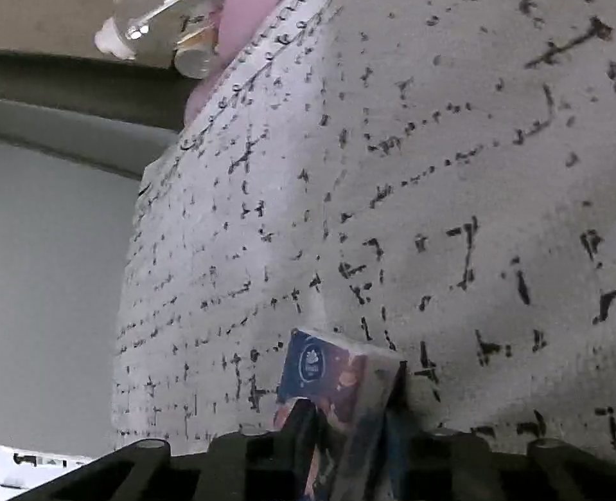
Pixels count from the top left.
1. Distance of the blue pack at (332, 387) relative to the spot at (541, 28)?
Looks like 123 mm.
2. Depth of the spot at (93, 227) minus depth of the spot at (180, 267)?
The gap is 1043 mm.
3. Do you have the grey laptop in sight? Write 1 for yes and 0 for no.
0
4. What's the distance from my viewpoint to the spot at (205, 273)?
309 mm or so.
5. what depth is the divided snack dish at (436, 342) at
This photo doesn't show any divided snack dish.
